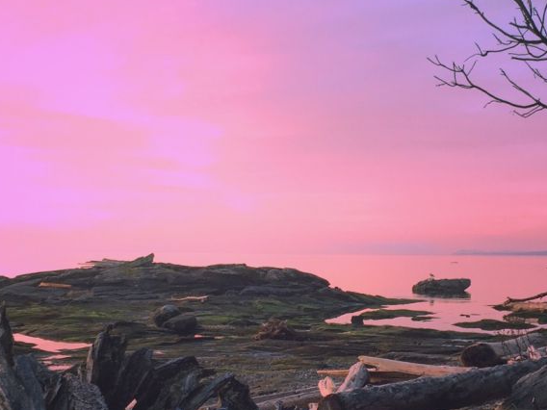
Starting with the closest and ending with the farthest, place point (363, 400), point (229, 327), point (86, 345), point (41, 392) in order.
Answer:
point (41, 392), point (363, 400), point (86, 345), point (229, 327)

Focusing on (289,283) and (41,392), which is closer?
(41,392)

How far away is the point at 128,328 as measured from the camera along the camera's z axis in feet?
88.5

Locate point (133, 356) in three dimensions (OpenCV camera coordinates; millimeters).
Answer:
(-1761, 1911, 7614)

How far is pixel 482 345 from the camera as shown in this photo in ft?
42.5

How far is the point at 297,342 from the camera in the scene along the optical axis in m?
23.5

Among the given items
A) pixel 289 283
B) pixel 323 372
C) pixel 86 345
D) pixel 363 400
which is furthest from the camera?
pixel 289 283

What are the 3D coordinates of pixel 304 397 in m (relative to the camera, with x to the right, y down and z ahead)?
(0.63, 3.86, 12.01)

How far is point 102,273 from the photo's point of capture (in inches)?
1774

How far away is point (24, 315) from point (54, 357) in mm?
13058

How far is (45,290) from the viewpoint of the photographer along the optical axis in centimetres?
4115

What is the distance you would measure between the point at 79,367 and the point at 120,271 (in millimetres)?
38574

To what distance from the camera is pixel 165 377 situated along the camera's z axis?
765 cm

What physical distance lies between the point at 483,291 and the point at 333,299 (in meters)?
21.8

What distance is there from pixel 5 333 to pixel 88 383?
1.49 m

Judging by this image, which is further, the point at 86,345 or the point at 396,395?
the point at 86,345

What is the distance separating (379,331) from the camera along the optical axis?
26691 mm

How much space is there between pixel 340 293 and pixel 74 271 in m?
20.3

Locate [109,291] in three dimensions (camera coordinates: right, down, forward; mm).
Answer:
(-11193, 5889, 41302)

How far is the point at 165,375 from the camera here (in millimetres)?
7649

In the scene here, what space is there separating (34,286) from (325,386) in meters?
35.6

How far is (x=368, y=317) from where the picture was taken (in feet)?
112

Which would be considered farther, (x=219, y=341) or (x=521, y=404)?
(x=219, y=341)
